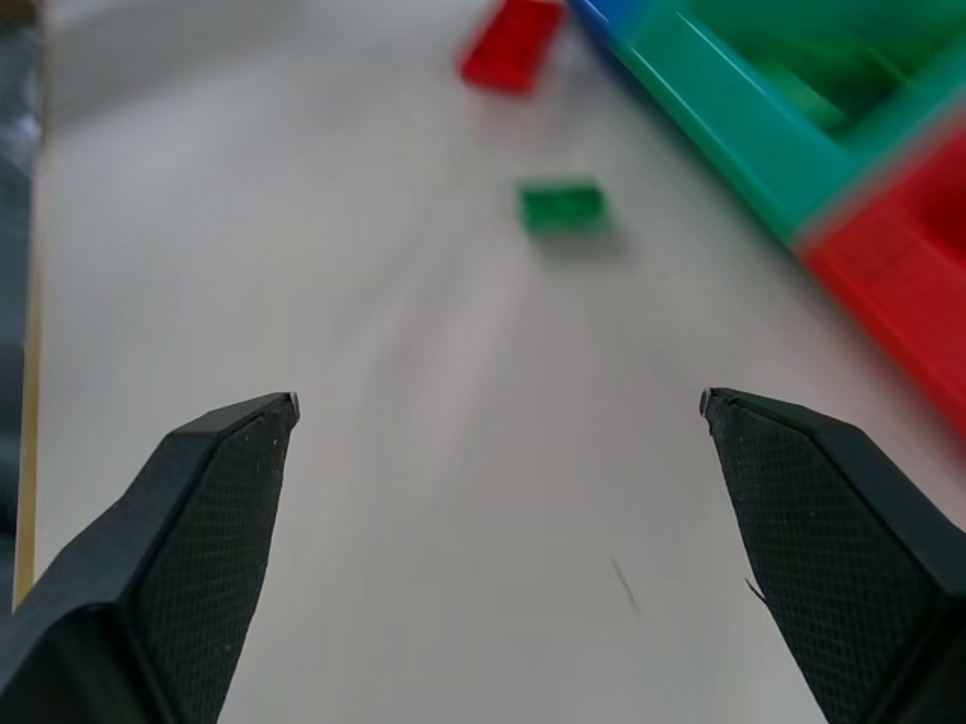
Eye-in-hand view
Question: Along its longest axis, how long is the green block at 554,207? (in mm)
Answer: 31 millimeters

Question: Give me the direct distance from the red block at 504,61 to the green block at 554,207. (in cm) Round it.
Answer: 9 centimeters

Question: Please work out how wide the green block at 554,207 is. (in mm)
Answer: 18 millimeters

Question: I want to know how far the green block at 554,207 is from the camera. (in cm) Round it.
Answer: 22 centimeters

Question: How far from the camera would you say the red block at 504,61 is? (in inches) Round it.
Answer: 11 inches

